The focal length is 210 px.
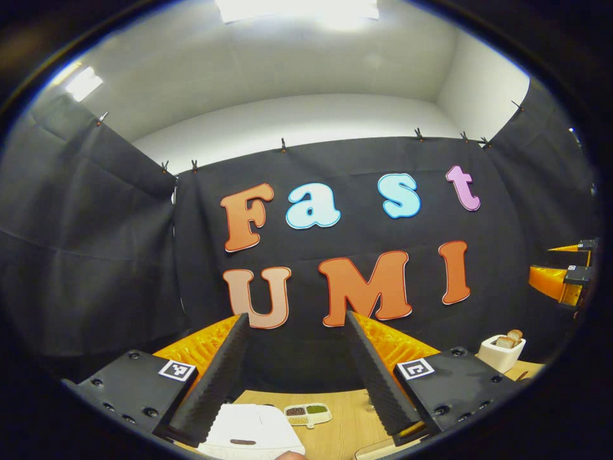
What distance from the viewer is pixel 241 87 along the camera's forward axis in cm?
149.6

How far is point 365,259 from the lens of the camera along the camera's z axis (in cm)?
77.5

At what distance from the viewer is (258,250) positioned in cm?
91.0

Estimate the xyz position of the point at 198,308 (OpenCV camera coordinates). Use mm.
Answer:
(-567, 475, 896)

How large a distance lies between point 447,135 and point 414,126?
1.450ft

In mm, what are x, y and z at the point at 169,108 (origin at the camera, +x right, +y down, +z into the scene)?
(-1422, -1490, 1426)

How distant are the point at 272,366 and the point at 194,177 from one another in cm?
132.0

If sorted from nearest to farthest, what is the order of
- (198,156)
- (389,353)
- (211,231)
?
(389,353)
(211,231)
(198,156)

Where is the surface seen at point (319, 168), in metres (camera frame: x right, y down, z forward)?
(0.069, -0.349, 0.989)

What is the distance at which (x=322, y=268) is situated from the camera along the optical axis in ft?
2.611

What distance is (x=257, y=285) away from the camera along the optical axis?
2.806 feet

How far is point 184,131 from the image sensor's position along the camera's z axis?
60.89 inches

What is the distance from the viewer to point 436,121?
5.227 feet

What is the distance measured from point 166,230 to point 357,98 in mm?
2102

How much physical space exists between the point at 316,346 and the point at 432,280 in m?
0.564

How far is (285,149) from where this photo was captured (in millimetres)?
1099

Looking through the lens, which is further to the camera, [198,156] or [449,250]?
[198,156]

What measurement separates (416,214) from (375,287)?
1.312ft

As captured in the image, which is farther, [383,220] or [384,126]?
[384,126]

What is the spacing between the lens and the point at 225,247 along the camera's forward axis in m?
0.957

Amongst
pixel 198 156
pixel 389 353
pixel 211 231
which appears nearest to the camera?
pixel 389 353

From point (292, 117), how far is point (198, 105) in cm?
108.8

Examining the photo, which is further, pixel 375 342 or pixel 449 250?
pixel 449 250
